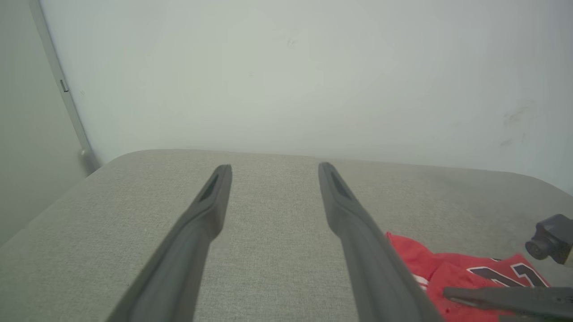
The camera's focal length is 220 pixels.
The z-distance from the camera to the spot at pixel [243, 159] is 50 cm.
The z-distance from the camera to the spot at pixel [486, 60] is 59 cm.
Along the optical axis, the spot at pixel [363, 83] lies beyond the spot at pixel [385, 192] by 21 cm.
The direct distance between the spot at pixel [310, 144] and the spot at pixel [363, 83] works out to 24 cm.
